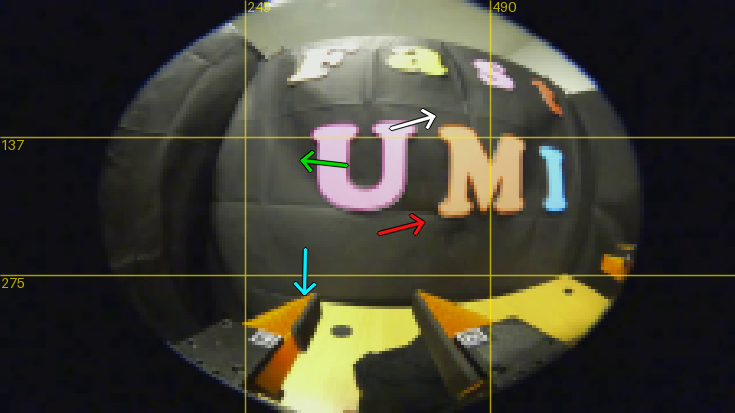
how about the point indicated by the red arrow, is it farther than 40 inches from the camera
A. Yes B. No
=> B.
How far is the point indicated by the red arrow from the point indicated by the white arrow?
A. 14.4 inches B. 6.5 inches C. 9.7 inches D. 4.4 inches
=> A.
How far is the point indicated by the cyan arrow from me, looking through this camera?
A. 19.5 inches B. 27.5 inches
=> A.
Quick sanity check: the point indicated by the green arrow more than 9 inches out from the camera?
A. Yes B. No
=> A.
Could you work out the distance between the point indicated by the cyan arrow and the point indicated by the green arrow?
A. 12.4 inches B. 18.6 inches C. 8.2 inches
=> B.
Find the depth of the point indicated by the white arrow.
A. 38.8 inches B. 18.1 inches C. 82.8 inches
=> B.
